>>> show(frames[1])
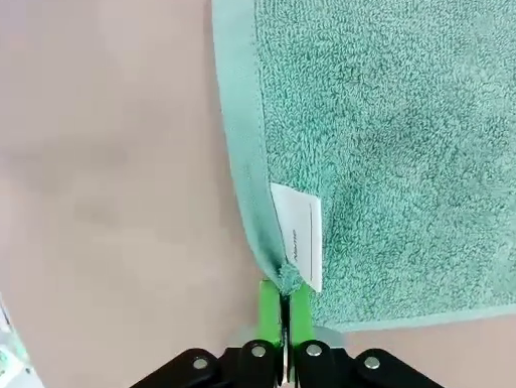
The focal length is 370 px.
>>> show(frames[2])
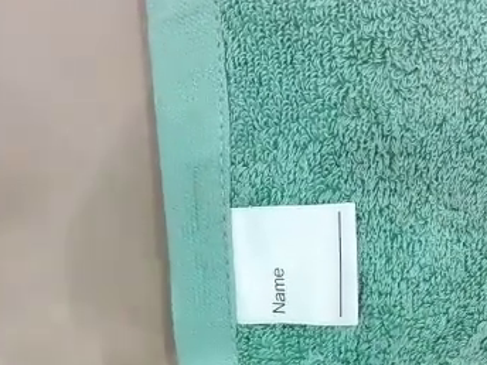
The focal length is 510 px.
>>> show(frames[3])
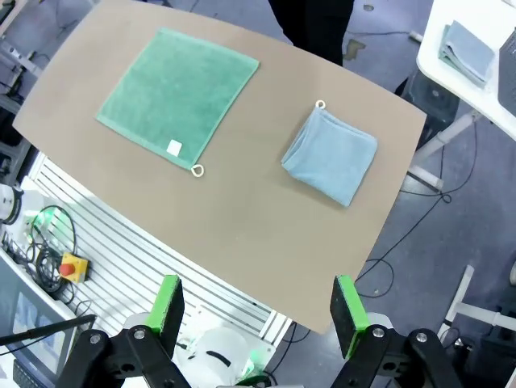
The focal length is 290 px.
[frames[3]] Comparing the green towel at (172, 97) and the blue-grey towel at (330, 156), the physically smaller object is the blue-grey towel.
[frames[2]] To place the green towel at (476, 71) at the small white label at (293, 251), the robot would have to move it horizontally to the left in the image.
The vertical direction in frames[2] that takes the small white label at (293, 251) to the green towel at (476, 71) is up.
